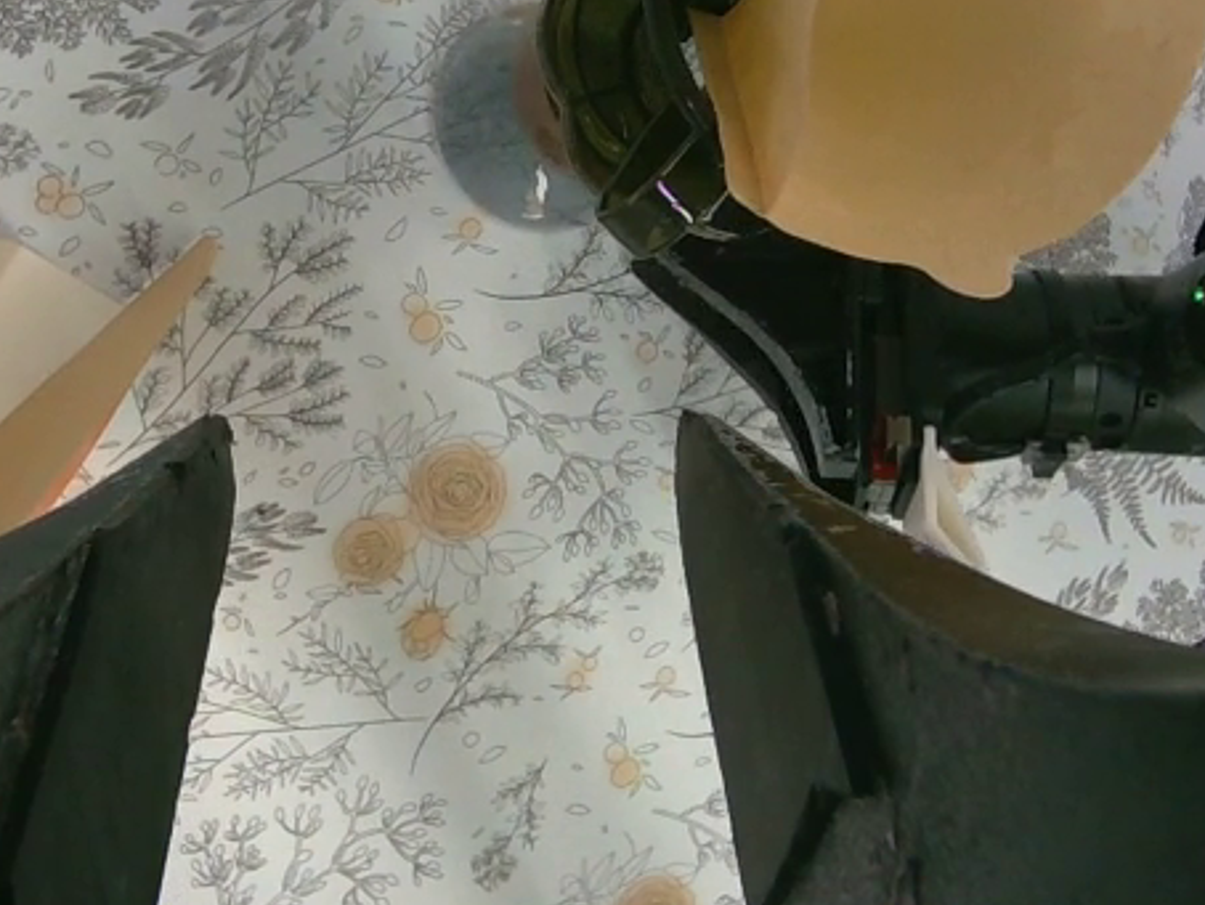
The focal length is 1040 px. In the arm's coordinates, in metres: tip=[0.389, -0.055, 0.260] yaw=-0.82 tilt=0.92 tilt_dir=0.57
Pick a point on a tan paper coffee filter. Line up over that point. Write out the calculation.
Tan paper coffee filter: pixel (964, 57)
Spot straight below the gripper: (304, 379)
Offset right in the image ≈ 0.096 m
Offset up in the image ≈ 0.065 m
Image right, in the arm's axes = (cos(yaw), sin(yaw)) = (cos(-0.82), sin(-0.82)) = (0.682, -0.731)
Image up, in the arm's axes = (-sin(yaw), cos(yaw)) = (0.731, 0.682)
Move = offset right * image right + offset up * image up = 0.096 * (0.682, -0.731) + 0.065 * (0.731, 0.682) = (0.113, -0.026) m
Target = tip + move = (0.389, -0.055) + (0.113, -0.026) = (0.502, -0.081) m
Length of the move = sqrt(0.113^2 + (-0.026)^2) = 0.116 m
Lined up before the move (within 0.02 m)? 0.116 >= 0.02, so no
